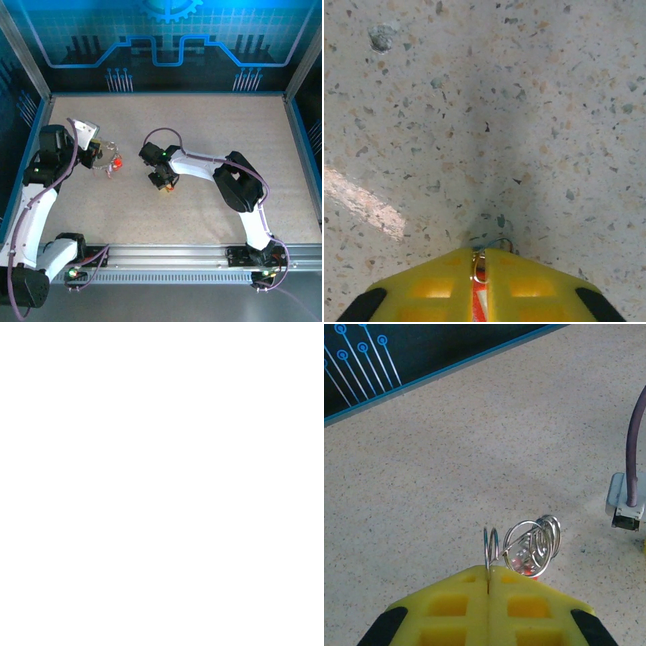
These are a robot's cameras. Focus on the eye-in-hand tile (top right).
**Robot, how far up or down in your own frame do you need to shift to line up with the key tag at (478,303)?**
2.1 cm down

